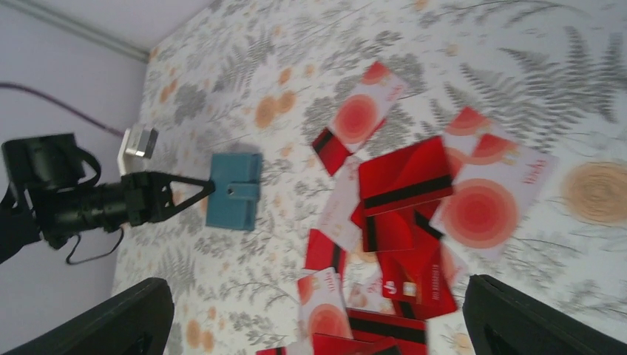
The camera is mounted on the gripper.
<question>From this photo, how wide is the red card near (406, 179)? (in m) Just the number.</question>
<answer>0.053</answer>
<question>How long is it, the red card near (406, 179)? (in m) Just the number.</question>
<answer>0.085</answer>
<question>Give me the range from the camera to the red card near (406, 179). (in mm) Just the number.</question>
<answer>286</answer>
